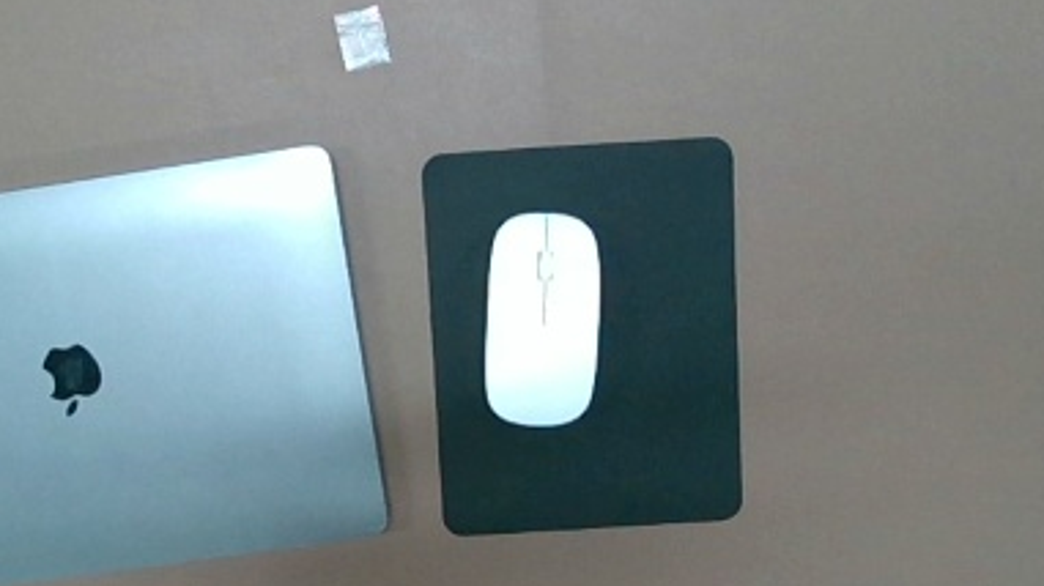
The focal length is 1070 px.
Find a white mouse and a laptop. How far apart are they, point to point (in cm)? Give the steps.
White mouse: pixel (543, 302), depth ≈ 56.6 cm
Laptop: pixel (97, 376), depth ≈ 56.3 cm
Gap in the image plane ≈ 24.0 cm
Depth gap = 56.6 - 56.3 = 0.3 cm
Distance = √(gap in the image plane² + depth gap²) = √(24.0² + 0.3²) = 24.0 cm
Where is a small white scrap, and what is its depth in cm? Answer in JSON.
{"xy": [360, 28], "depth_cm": 55.2}
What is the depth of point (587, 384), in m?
0.571
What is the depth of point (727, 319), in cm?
56.7
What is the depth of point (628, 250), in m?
0.564
